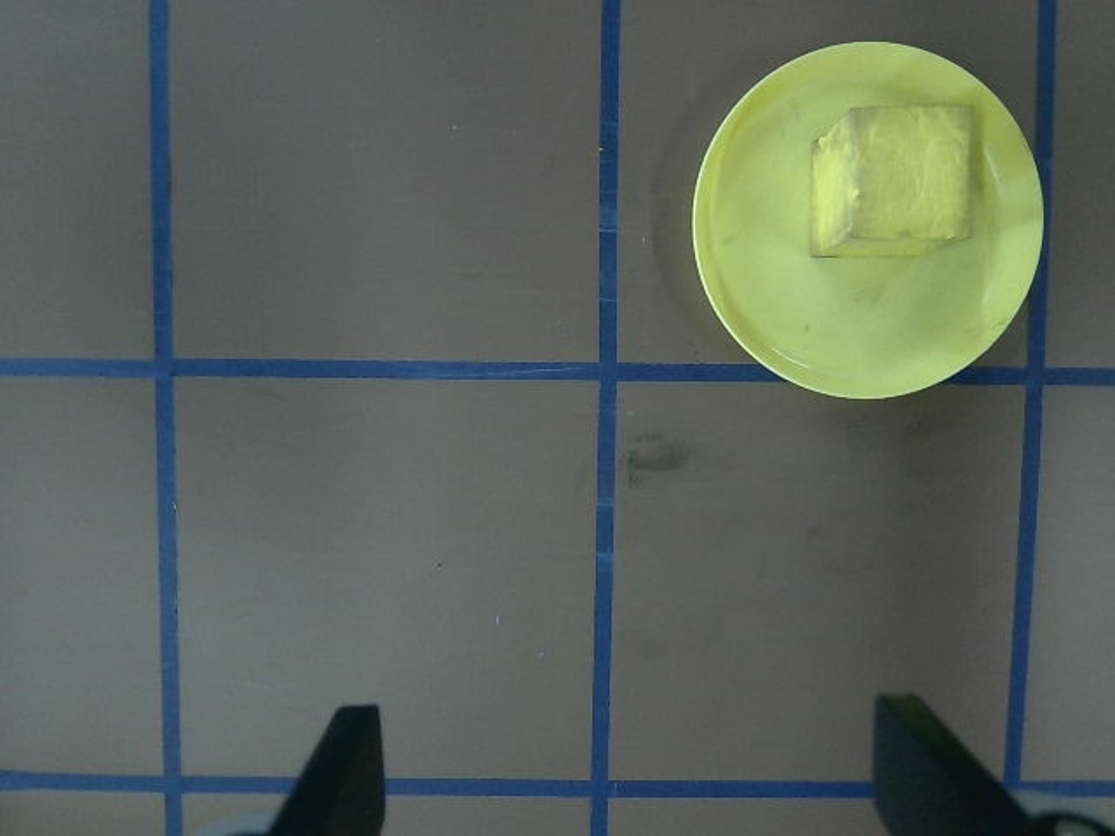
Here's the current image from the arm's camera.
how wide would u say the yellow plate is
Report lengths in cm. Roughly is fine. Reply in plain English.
Somewhere near 18 cm.
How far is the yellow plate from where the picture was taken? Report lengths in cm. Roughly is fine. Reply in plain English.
Looks like 44 cm.
